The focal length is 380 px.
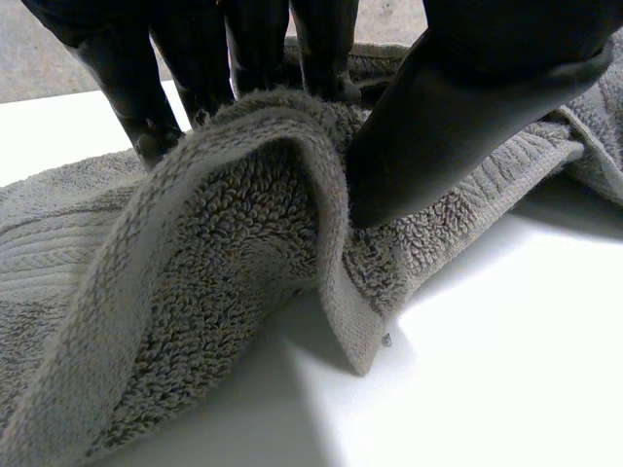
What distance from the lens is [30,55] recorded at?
0.545 metres

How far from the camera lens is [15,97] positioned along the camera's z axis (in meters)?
0.561

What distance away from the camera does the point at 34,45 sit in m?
0.540

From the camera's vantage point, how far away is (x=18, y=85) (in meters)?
0.555

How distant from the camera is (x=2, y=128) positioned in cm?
44.0

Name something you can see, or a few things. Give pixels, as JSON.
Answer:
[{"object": "towel", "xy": [224, 263]}]

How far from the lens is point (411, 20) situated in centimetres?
72.2

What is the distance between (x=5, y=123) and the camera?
45.8cm

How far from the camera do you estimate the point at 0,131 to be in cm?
43.4
